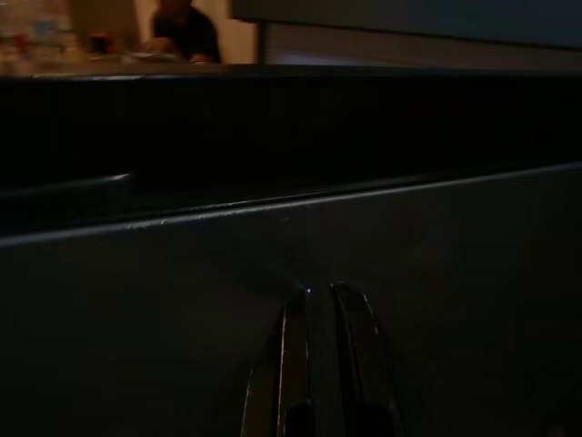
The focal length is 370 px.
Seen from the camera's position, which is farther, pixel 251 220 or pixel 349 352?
pixel 251 220

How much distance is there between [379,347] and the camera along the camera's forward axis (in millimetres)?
77

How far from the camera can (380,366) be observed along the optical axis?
0.239ft

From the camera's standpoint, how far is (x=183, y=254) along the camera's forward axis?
0.102 meters

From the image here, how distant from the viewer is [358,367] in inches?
2.86

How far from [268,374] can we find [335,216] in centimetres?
5.8

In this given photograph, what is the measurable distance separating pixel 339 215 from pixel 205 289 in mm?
48

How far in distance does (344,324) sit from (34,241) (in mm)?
80

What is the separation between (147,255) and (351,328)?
5.7 cm

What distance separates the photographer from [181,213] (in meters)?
0.105

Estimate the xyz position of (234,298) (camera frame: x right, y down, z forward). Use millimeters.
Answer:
(-16, 23, 103)

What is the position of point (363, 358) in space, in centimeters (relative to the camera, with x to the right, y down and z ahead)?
(1.5, 2.9, 7.4)

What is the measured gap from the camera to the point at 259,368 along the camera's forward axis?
76 millimetres

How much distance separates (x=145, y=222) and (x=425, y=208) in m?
0.094

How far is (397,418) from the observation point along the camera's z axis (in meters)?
0.063

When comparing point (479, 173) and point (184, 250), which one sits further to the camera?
point (479, 173)

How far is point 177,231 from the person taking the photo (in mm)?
103

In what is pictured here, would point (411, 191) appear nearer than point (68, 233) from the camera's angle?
No

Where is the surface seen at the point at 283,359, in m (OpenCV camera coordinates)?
(-0.002, 0.030, 0.076)

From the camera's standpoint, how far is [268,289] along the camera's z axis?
0.350ft
